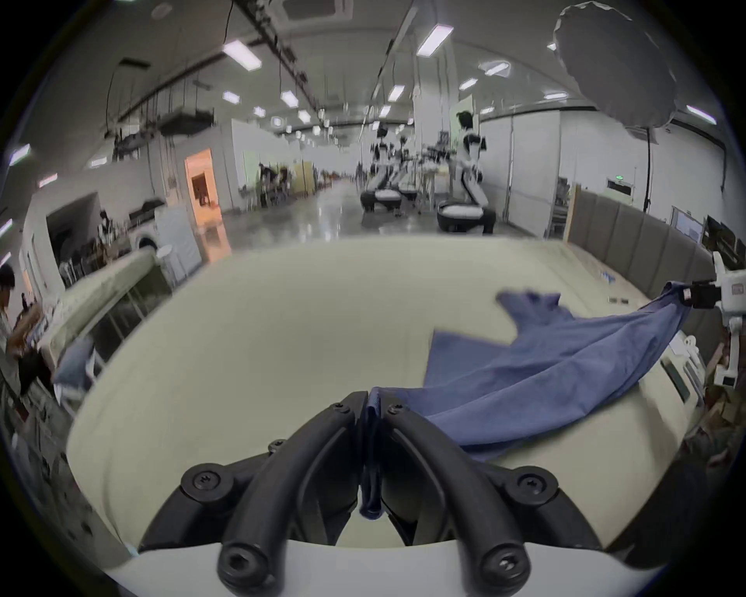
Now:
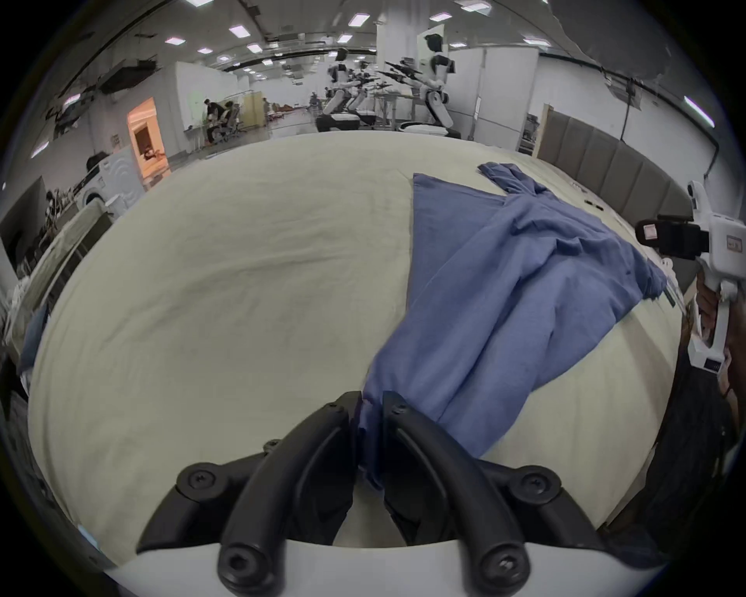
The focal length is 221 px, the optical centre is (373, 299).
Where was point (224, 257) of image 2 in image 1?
[279, 413]
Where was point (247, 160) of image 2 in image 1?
[293, 274]
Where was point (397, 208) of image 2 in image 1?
[408, 382]
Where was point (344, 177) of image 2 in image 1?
[373, 332]
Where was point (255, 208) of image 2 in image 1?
[300, 362]
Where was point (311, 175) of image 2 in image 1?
[346, 323]
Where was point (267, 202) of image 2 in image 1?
[309, 357]
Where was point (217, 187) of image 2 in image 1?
[267, 312]
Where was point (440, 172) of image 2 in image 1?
[458, 317]
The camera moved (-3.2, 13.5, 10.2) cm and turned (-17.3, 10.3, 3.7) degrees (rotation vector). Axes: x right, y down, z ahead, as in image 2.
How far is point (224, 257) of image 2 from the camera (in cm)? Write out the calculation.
Match in image 1: (279, 413)
Lens distortion: too large to triangulate
Depth by eye ~ 18.9 cm
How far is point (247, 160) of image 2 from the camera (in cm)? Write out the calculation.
Match in image 1: (293, 274)
Lens distortion: too large to triangulate
Depth by eye ~ 47.0 cm
